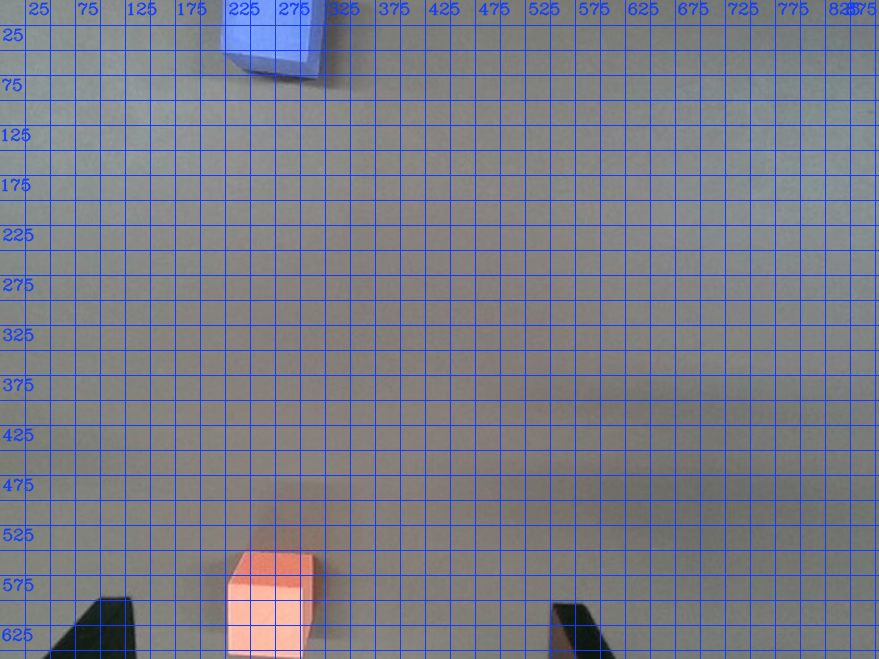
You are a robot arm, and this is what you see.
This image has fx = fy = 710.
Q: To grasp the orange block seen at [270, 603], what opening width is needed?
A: The orange block seen at [270, 603] is approximately 68 millimeters in width.
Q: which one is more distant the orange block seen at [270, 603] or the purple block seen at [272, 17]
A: In this photo, of the orange block seen at [270, 603] and the purple block seen at [272, 17], the more distant one is the orange block.
